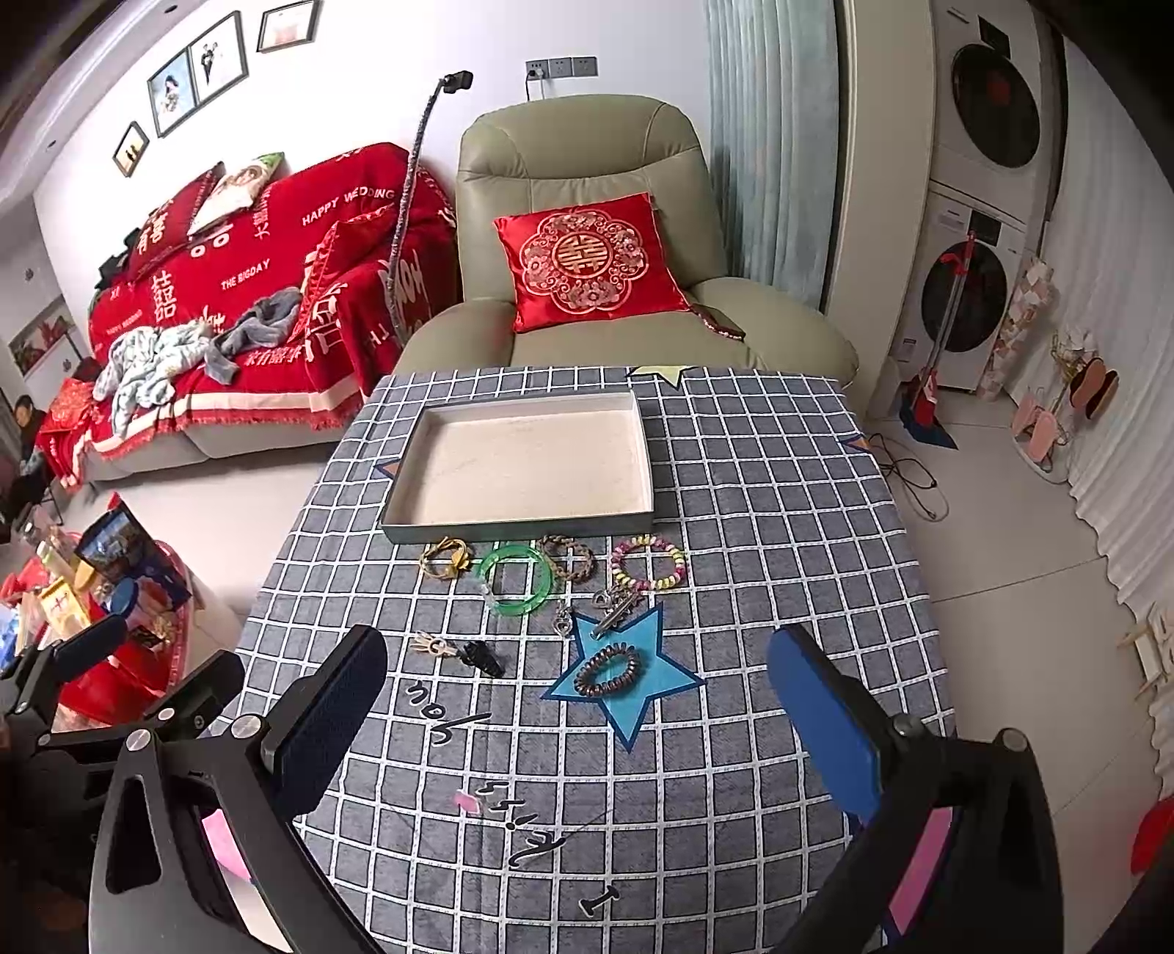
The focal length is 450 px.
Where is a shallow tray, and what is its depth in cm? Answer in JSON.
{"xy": [507, 468], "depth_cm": 53.9}
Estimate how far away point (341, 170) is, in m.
1.156
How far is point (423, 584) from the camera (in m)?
0.445
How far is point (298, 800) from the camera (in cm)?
6.2
